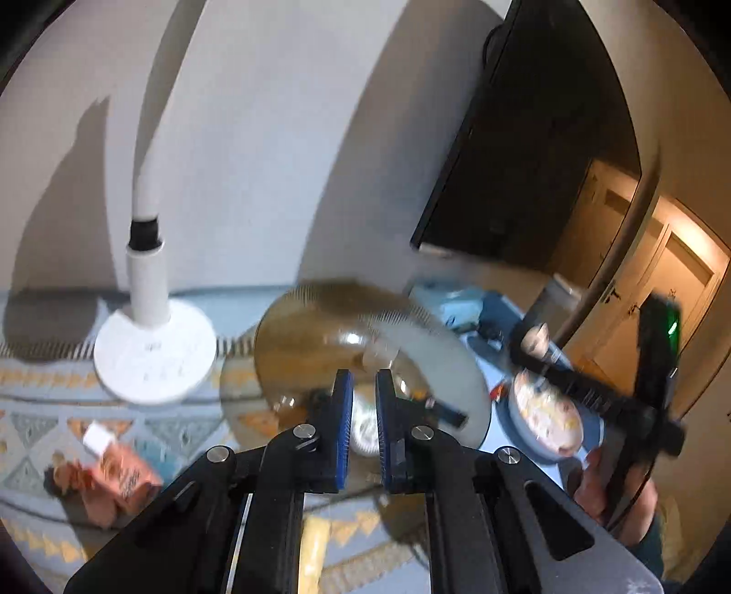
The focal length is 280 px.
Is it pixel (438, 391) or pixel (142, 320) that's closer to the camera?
Pixel (142, 320)
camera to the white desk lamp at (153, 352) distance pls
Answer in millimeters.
243 millimeters
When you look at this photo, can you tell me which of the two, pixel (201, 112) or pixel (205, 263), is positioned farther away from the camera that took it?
Pixel (205, 263)
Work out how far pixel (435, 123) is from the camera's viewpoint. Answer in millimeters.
332 millimeters
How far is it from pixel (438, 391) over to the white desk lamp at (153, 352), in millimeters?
362 millimeters
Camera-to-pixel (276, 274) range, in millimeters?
396 millimeters
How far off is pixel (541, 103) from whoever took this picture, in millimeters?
256 millimeters
